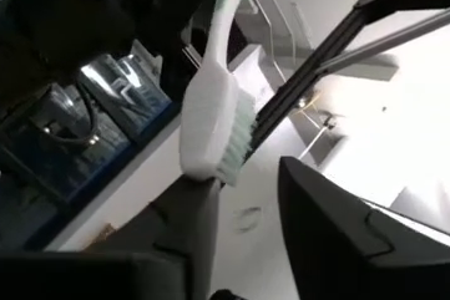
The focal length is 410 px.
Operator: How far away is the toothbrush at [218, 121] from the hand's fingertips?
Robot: approximately 0.8 in
